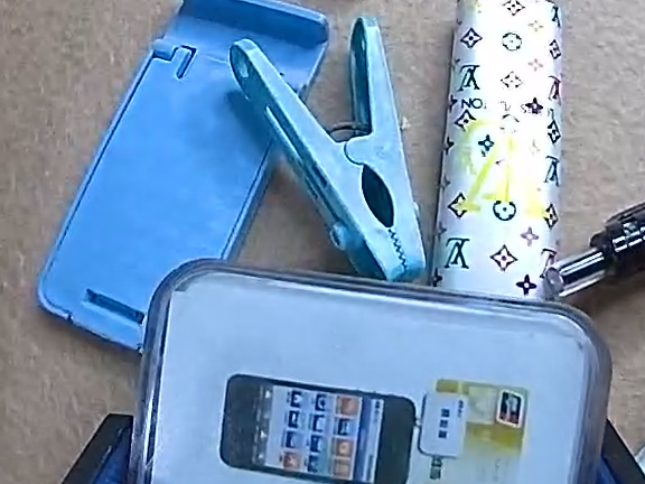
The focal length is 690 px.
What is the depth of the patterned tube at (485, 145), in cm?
13.6
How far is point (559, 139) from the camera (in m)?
0.132
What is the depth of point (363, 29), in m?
0.134
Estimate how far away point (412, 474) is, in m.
0.094
